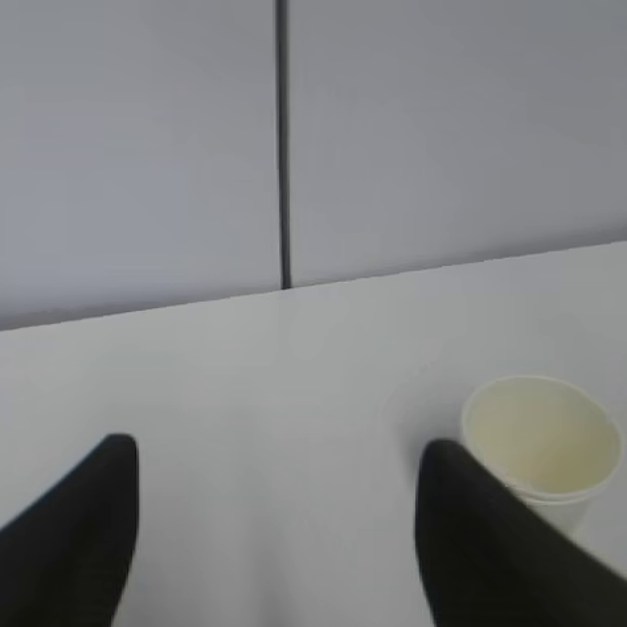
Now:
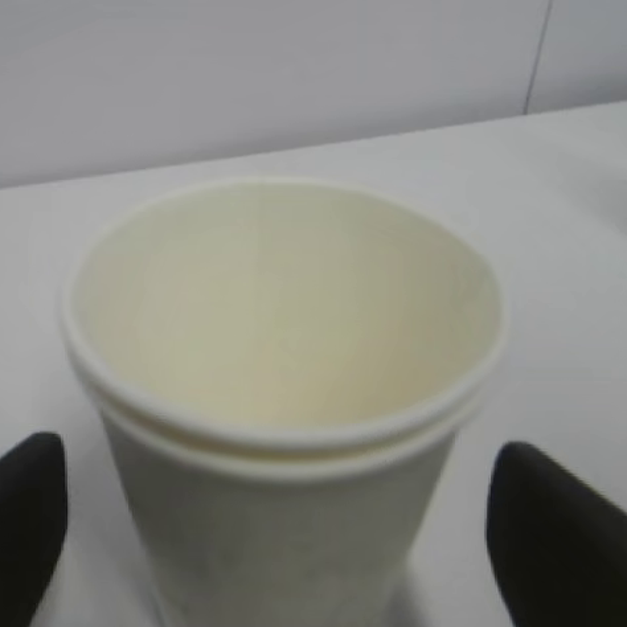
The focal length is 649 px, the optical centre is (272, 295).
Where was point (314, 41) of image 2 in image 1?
[547, 190]
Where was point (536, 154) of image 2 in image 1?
out of view
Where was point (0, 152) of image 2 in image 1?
[345, 262]
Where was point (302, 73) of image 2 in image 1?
[536, 208]
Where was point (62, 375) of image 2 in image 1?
[400, 415]
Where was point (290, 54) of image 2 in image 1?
[529, 198]
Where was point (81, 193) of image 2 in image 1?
[389, 289]
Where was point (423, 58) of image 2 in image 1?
out of view
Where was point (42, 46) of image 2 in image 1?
[379, 209]
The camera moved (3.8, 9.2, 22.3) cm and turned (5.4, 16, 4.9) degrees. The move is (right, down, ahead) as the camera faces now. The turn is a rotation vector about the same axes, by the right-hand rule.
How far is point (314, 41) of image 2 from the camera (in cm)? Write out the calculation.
In image 1: (547, 190)
Lens distortion: small
With the camera's turn undone = (547, 190) rotated by (-5.4, -16, -4.9) degrees = (343, 244)
Parallax in y = 244 - 41 = 203 px
Pixels from centre = 244 - 295 = -51 px
Depth = (focal length · move down - pixels from centre · move ahead) / parallax = (649 · 9.2 - (-51) · 22.3) / 203 = (5970.8 - (-1137.3)) / 203 = 7108.1 / 203 = 35.0 cm
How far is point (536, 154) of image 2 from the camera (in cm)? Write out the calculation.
In image 1: out of view, so can't triangulate
Depth by eye ≈ 38.3 cm
